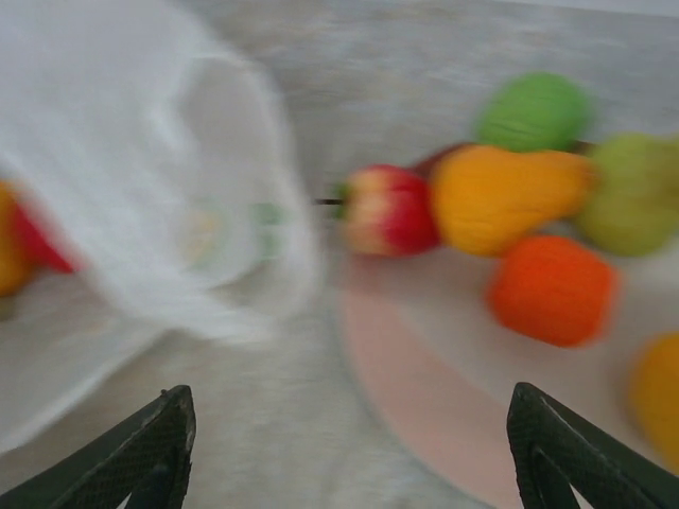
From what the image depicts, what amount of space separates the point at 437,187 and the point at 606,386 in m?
0.146

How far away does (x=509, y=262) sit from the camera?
0.702 feet

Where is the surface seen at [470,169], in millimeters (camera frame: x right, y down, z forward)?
(71, -48, 232)

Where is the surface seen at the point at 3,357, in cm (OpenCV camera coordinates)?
(-23.0, 7.0, 27.8)

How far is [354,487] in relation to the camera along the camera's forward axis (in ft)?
0.721

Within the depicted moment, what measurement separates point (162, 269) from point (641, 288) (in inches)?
10.60

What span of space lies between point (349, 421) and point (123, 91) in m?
0.197

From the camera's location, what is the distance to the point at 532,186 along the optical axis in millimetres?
223

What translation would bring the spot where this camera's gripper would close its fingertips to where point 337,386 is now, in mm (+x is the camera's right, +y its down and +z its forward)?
(-5, 43, 152)

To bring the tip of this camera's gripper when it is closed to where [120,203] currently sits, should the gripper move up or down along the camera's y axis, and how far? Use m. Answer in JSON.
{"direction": "up", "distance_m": 0.053}

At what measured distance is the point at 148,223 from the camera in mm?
143

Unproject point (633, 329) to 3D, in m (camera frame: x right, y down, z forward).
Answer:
(0.171, 0.044, 0.241)

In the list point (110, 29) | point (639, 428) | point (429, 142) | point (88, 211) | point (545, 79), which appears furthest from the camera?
point (429, 142)

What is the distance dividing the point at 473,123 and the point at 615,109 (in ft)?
0.370

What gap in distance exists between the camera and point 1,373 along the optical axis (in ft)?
0.894

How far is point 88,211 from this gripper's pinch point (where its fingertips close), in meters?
0.111

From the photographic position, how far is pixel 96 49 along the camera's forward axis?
164 millimetres

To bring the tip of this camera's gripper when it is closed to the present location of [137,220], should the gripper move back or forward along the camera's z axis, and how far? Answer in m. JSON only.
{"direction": "forward", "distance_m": 0.047}

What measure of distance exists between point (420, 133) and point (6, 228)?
0.310m

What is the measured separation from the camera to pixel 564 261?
20.4 cm

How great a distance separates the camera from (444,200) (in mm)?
241

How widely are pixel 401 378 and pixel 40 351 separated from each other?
241 mm

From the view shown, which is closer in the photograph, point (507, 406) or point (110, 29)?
point (110, 29)

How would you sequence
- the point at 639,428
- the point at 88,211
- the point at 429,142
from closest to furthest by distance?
1. the point at 88,211
2. the point at 639,428
3. the point at 429,142

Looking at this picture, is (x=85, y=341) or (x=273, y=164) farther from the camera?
(x=85, y=341)

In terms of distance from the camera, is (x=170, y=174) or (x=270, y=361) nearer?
(x=170, y=174)

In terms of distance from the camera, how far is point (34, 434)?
251 millimetres
